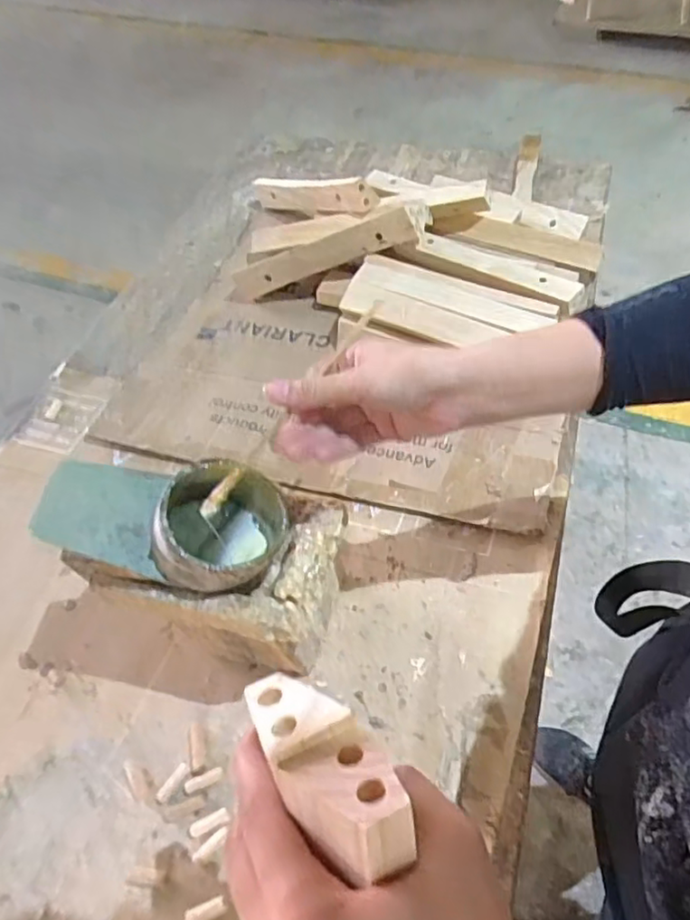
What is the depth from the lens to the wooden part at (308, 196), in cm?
88.9
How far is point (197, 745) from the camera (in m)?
0.508
